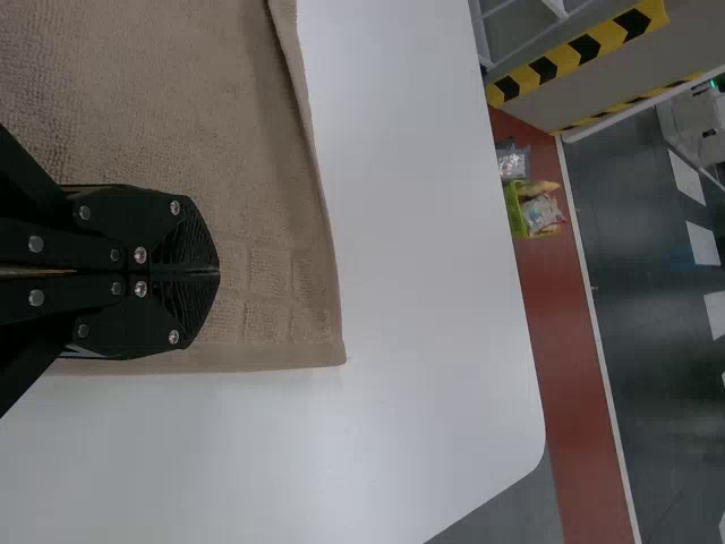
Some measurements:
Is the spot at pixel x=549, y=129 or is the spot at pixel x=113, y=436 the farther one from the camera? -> The spot at pixel x=549, y=129.
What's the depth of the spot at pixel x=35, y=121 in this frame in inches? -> Roughly 7.2 in.
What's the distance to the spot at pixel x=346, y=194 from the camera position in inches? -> Roughly 12.4 in.
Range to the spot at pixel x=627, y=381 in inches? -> Roughly 116.3 in.
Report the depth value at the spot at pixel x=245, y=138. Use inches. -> Roughly 10.4 in.
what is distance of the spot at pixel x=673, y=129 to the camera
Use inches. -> Roughly 222.6 in.
